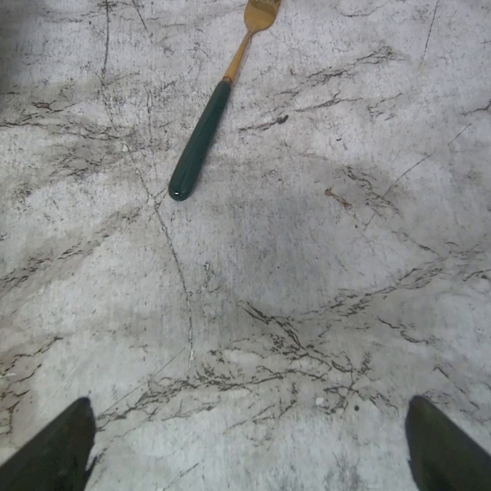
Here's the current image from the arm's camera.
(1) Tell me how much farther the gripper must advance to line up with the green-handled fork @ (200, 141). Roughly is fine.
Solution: About 6 inches, forward only.
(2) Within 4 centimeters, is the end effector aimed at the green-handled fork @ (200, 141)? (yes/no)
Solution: No.
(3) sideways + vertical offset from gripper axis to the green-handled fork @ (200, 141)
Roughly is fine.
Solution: It's 1 inch left and 2 inches up.
